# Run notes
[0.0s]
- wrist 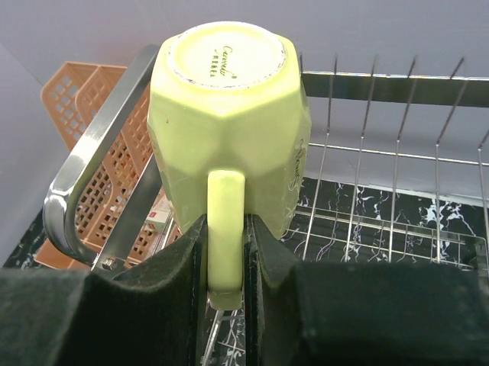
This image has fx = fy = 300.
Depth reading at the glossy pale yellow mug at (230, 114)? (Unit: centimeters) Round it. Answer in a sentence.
The glossy pale yellow mug at (230, 114) has a depth from the camera of 11 centimeters.
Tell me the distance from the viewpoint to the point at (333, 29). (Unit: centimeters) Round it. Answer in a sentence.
Looking through the camera, the point at (333, 29) is about 38 centimeters away.
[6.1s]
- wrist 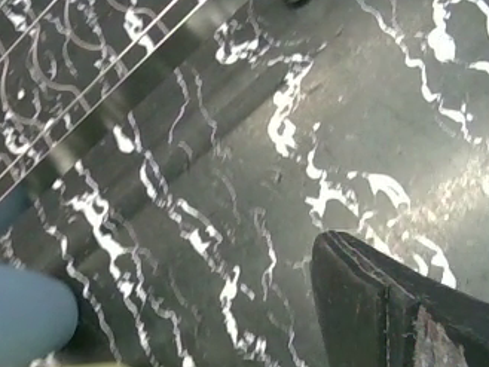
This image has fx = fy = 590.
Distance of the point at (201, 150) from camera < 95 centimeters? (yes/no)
Yes.
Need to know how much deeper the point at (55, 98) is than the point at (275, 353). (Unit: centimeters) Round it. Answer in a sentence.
The point at (55, 98) is more remote from the camera than the point at (275, 353) by 10 centimeters.
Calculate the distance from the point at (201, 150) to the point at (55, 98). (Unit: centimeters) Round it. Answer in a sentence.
The real-world distance between the point at (201, 150) and the point at (55, 98) is approximately 15 centimeters.
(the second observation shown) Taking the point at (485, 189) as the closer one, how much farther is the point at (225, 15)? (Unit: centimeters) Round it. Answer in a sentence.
The difference in camera distance, the point at (225, 15) minus the point at (485, 189), is 8 centimeters.
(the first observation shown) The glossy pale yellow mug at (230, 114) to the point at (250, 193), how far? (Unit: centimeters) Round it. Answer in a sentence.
A straight line from the glossy pale yellow mug at (230, 114) to the point at (250, 193) would be 4 centimeters long.
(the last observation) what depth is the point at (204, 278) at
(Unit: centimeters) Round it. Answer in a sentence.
The distance between the lens and the point at (204, 278) is 39 centimeters.
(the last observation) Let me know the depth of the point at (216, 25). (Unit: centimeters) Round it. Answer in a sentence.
The point at (216, 25) appears at a camera distance of 41 centimeters.
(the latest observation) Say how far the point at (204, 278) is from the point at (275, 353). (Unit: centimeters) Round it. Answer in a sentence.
The straight-line distance between the point at (204, 278) and the point at (275, 353) is 7 centimeters.
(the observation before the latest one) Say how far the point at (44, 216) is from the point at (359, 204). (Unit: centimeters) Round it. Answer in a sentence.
From the point at (44, 216) to the point at (359, 204) it is 53 centimeters.
